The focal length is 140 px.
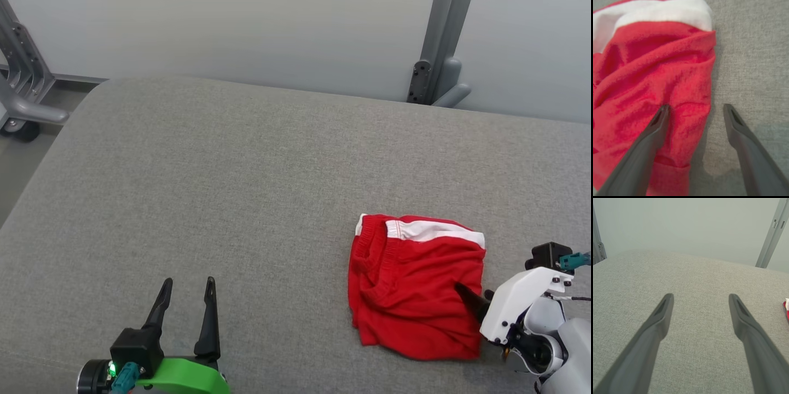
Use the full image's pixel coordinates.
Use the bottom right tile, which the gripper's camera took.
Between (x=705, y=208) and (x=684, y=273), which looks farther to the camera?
(x=705, y=208)

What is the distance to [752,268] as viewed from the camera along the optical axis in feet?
1.48

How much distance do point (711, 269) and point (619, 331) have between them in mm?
281

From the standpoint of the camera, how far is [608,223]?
2.618 ft

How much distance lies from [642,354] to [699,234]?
768 millimetres

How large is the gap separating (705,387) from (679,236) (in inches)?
29.42

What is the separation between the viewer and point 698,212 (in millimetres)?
673

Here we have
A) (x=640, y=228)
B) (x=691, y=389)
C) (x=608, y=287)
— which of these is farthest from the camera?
(x=640, y=228)

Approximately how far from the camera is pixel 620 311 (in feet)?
0.81

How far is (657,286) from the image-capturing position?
30.8 centimetres

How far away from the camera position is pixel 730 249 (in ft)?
2.46

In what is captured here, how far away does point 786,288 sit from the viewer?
1.133 ft

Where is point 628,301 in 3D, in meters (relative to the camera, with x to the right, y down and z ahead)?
(-0.119, 0.009, 0.268)

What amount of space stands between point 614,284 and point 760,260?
749 mm

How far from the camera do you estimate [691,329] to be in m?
0.23

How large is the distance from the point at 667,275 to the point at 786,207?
669mm

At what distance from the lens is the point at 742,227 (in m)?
0.68

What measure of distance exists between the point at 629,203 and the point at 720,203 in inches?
18.78

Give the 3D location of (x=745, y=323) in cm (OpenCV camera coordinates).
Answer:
(3.1, 1.6, 7.7)

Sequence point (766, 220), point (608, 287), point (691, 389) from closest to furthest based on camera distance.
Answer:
1. point (691, 389)
2. point (608, 287)
3. point (766, 220)

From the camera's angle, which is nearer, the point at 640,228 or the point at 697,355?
the point at 697,355

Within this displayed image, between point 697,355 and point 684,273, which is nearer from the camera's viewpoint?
point 697,355

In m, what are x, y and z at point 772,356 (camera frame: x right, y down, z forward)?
(0.036, 0.027, 0.060)
